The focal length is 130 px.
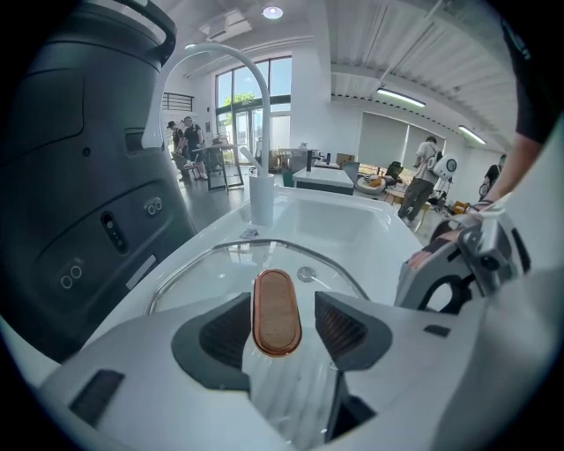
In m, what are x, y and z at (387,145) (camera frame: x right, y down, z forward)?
(3.580, -2.757, 3.450)

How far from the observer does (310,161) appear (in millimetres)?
1115

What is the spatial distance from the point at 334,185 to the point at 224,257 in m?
0.83

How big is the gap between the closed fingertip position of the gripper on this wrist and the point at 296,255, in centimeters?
13.4

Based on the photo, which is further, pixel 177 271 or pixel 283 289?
pixel 177 271

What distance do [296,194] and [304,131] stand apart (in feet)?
14.99

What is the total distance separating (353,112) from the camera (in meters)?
3.18

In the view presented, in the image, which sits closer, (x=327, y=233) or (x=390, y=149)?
(x=327, y=233)

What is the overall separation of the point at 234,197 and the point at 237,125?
4210mm

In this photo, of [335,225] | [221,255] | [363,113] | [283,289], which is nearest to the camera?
[283,289]

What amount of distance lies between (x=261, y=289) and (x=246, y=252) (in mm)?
129

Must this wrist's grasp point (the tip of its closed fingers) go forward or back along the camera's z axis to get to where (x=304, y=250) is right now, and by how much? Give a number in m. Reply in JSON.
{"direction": "forward", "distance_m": 0.140}

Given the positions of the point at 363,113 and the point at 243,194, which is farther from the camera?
the point at 363,113

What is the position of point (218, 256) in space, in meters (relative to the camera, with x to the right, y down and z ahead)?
(-0.112, 0.054, 0.207)

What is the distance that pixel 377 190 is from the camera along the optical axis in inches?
135.16

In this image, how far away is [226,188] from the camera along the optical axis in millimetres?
2488

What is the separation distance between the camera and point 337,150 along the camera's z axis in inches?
152.95

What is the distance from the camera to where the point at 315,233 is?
0.51m

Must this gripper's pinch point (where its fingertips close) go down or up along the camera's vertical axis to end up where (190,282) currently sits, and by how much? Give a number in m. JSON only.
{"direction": "down", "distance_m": 0.029}

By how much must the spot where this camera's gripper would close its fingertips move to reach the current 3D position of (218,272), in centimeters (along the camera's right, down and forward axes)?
(-10.8, 2.0, 7.5)

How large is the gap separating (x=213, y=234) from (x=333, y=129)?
495.8 centimetres

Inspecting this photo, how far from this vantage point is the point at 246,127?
171.54 inches

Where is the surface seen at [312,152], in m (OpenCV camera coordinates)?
(0.257, -0.654, 1.087)

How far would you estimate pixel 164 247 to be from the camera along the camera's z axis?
270 millimetres

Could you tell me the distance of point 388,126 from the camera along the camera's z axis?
3.13 m

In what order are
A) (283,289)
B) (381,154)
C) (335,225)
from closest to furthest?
(283,289), (335,225), (381,154)

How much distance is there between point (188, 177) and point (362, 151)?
5549 millimetres
